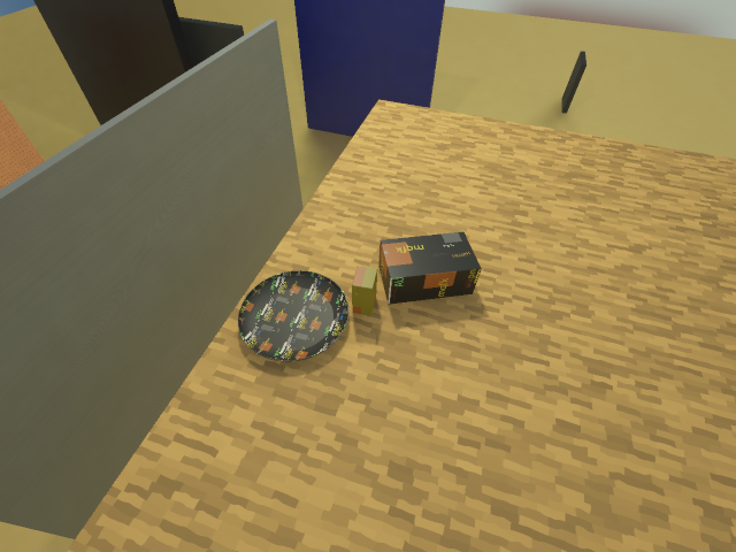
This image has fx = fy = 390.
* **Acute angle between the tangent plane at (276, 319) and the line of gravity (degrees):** 90
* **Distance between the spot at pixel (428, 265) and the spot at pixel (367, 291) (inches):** 4.4
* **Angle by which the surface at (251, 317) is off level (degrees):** 21
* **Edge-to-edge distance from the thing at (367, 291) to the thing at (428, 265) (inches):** 0.7
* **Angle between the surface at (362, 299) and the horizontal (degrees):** 90
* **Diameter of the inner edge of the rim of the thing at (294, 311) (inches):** 6.7
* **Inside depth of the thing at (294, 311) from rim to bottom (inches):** 0.6
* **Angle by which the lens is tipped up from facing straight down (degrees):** 41
